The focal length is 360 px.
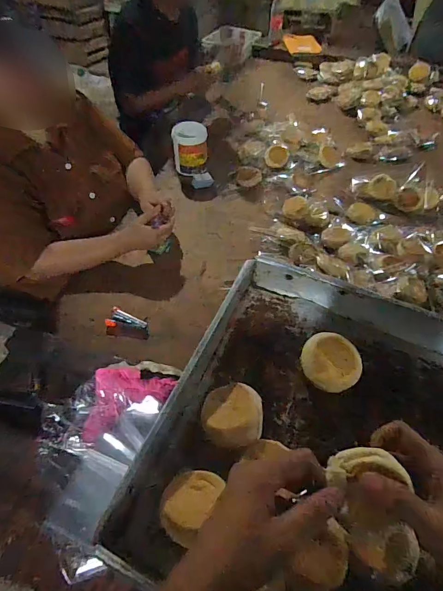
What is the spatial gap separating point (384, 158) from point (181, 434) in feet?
3.92

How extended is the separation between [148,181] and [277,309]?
733 mm

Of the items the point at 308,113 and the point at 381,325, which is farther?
the point at 308,113

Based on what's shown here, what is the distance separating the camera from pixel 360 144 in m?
1.27

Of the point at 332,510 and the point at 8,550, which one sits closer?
the point at 332,510

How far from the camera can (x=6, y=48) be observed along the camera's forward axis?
2.898 feet

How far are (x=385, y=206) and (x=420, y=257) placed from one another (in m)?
0.26

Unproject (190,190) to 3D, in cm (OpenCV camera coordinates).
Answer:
(-9.5, -32.2, 112.4)

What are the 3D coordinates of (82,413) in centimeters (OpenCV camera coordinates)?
(-25.4, 21.6, 66.6)

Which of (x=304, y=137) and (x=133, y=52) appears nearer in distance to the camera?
(x=304, y=137)

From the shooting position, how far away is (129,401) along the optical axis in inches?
26.13

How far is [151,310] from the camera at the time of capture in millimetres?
848

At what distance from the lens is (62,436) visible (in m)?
0.64

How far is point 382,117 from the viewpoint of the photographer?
1.39m

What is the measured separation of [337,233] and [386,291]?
0.840 feet

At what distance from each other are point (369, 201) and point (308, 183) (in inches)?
7.59

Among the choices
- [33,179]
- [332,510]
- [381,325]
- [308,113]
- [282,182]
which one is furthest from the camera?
[308,113]

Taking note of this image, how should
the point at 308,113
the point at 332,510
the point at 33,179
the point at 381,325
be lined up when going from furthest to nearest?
the point at 308,113, the point at 33,179, the point at 381,325, the point at 332,510

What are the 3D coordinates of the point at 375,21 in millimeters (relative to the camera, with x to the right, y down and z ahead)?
(732, -1303, 1735)

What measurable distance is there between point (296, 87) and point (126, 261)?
116.9 centimetres

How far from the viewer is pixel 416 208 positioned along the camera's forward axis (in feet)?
3.41

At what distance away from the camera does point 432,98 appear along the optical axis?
1.46 meters

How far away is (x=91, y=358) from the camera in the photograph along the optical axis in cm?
75.4
